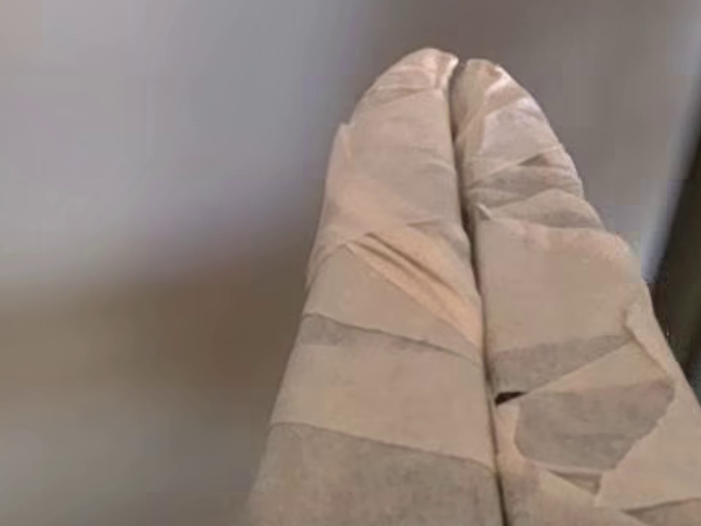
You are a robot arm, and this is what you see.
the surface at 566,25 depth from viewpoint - 50.2 cm.
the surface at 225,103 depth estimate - 45.5 cm.
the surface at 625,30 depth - 51.9 cm.
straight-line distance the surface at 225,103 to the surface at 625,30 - 20.7 cm.
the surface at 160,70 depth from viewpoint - 43.0 cm.
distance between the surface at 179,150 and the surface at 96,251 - 6.7 cm.
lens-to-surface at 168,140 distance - 45.9 cm.
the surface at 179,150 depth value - 46.7 cm.
